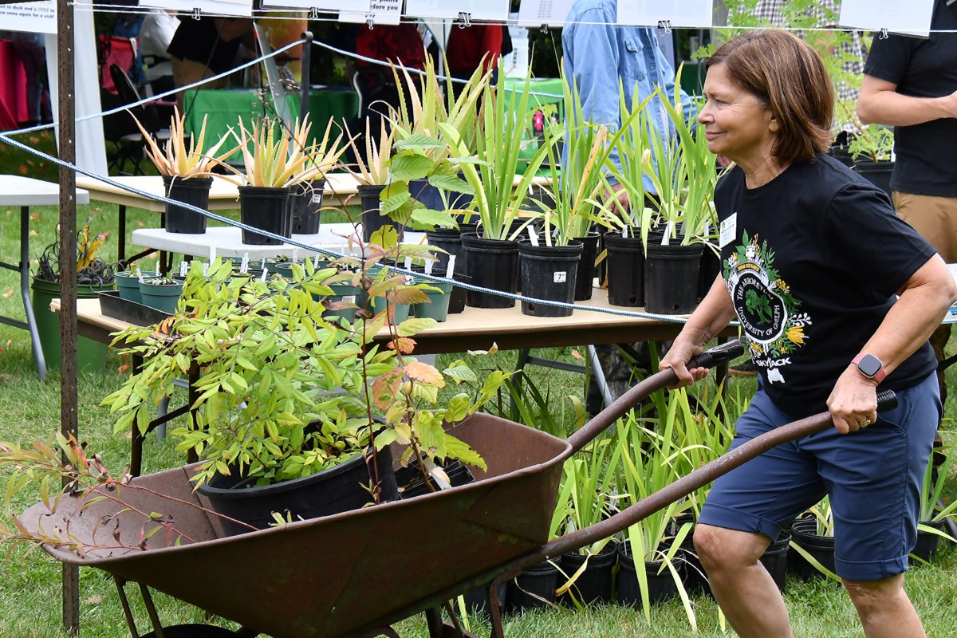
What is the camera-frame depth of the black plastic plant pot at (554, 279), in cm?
619.9
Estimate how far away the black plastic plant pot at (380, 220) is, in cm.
727.0
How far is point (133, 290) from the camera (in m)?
6.05
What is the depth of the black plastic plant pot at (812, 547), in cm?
626.2
